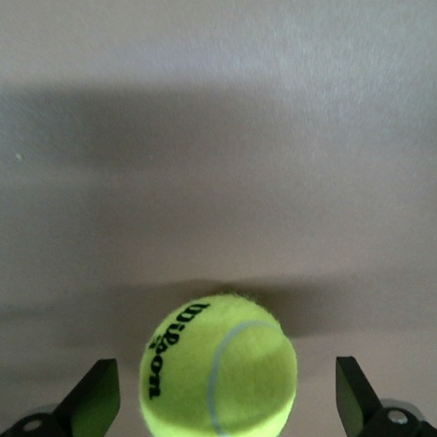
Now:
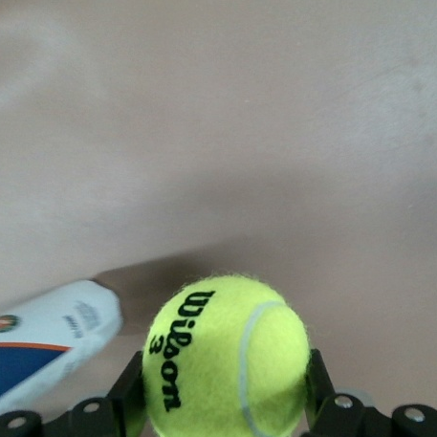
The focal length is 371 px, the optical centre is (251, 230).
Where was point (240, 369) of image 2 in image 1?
moved
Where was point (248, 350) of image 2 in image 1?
moved
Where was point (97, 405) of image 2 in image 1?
on the gripper
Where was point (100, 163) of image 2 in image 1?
out of view
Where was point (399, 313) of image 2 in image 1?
out of view
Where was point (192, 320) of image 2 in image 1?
moved
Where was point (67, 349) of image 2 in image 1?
out of view
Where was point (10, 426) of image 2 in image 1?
on the gripper
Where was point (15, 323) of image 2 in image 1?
out of view
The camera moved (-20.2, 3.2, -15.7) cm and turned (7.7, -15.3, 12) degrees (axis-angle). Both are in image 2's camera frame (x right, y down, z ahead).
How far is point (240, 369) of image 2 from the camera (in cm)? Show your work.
Match in image 1: it moved, so can't triangulate
Depth ~ 11.5 cm
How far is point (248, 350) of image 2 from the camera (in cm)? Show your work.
Match in image 1: it moved, so can't triangulate
Depth ~ 11.8 cm
